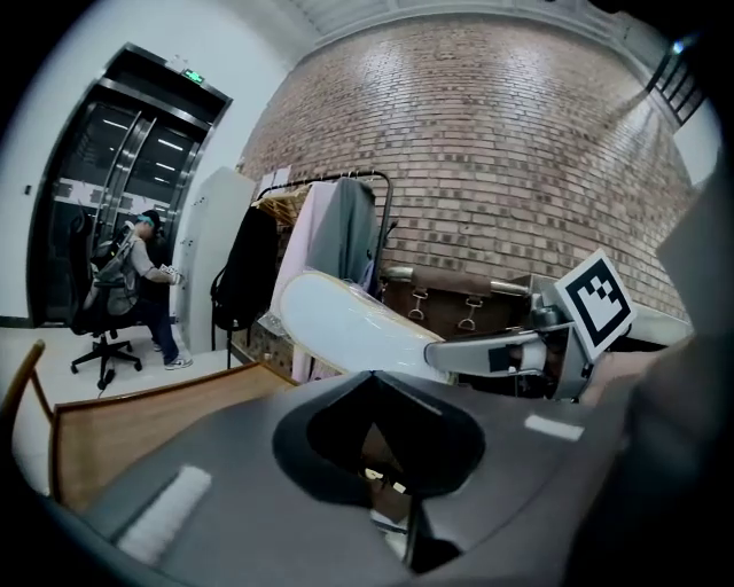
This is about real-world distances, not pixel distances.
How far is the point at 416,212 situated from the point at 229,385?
3.474 ft

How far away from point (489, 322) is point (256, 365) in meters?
0.704

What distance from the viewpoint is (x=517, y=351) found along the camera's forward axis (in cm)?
10.8

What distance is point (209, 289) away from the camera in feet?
4.321

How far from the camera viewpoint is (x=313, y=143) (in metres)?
1.199

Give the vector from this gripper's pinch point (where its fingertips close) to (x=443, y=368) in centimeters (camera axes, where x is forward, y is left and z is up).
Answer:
(2.9, -5.8, -1.6)

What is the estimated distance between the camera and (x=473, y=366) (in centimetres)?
12.4

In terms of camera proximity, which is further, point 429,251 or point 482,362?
point 429,251

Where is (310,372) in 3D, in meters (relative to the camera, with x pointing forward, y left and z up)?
(0.666, 0.244, -0.341)

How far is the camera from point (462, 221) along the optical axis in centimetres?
76.5

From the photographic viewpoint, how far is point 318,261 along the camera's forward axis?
492 millimetres

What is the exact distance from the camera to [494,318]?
0.296 metres

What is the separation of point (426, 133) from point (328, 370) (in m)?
1.379

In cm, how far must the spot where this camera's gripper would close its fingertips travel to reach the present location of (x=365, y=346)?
5.3

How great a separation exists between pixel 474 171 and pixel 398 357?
3.445 feet

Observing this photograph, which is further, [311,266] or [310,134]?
[310,134]

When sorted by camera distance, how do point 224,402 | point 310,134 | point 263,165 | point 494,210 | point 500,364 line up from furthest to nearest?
point 263,165 > point 310,134 > point 494,210 > point 224,402 > point 500,364

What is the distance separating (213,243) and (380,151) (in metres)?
1.629

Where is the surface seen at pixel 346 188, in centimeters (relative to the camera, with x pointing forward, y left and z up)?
(53.6, 7.4, 34.7)

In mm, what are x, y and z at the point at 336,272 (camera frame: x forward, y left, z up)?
(503, 94, 54)

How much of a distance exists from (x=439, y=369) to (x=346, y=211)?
56.8 cm

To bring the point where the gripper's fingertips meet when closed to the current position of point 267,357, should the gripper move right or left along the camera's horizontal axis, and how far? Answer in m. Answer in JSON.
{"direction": "left", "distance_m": 0.375}

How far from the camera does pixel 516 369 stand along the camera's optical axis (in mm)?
106

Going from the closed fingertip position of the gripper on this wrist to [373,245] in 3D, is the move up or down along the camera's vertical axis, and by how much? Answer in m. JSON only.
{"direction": "up", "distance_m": 0.250}

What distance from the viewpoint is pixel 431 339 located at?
0.542ft

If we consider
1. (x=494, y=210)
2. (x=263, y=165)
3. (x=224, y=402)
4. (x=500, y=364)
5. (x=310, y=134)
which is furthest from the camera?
(x=263, y=165)
